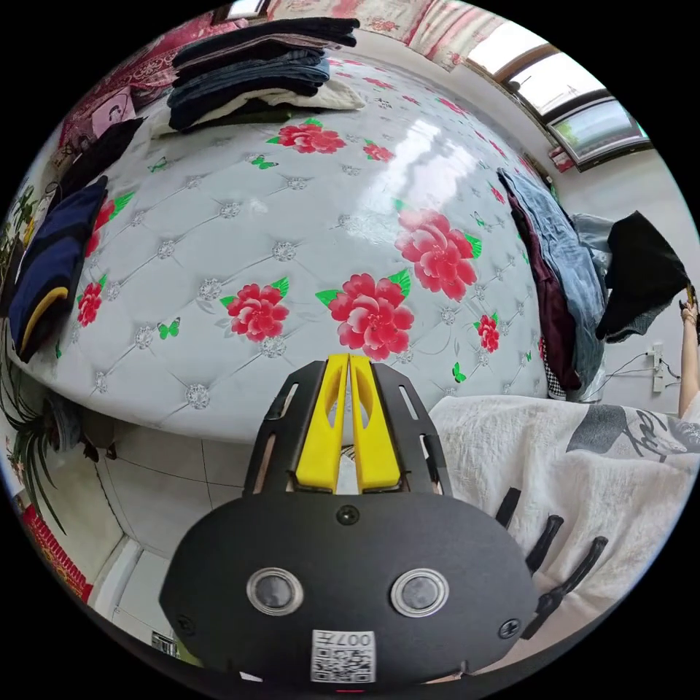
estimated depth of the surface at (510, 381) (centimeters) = 41.5
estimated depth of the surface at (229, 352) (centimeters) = 24.4
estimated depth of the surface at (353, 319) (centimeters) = 30.2
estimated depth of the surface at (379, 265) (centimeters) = 32.0
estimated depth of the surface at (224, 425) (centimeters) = 23.5
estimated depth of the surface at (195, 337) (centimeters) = 23.1
